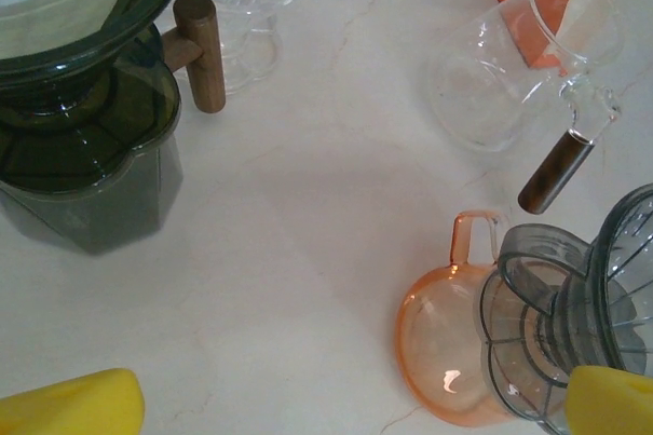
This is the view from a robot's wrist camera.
(1) From the middle of the image, which direction, left or right, should a sideways sweep go so that it reaches the border having never met the orange cup at (443, 351)?
A: left
B: right
Solution: A
(2) If the image were rotated 180 degrees, which side would the grey dripper at (606, 286) be on, right or left?
A: left
B: right
Solution: A
(3) Which direction, left or right, do you sweep the orange cup at (443, 351) to get it closer to the gripper, as the camera sees it?
A: right
B: left
Solution: B
(4) Which image half, right or left, should the arm drop a lid in so it shares a side with the grey dripper at (606, 286)?
A: right
B: left
Solution: A
